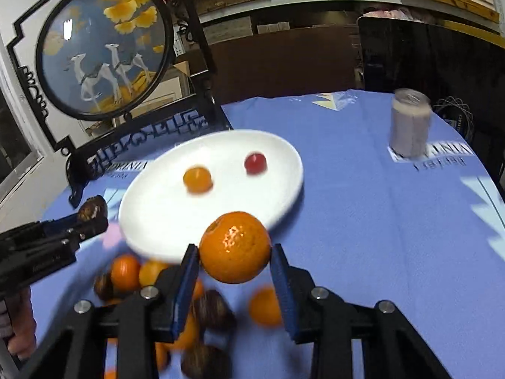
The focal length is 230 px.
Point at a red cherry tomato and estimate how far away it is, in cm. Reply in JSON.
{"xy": [255, 163], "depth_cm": 31.0}
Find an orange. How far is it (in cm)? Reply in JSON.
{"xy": [234, 249], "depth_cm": 10.9}
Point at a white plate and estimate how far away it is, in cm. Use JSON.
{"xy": [162, 218], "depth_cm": 30.4}
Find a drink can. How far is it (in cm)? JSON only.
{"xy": [411, 107], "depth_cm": 22.3}
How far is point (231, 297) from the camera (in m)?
0.202
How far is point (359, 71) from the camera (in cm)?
82.9
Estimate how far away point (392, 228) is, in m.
0.201
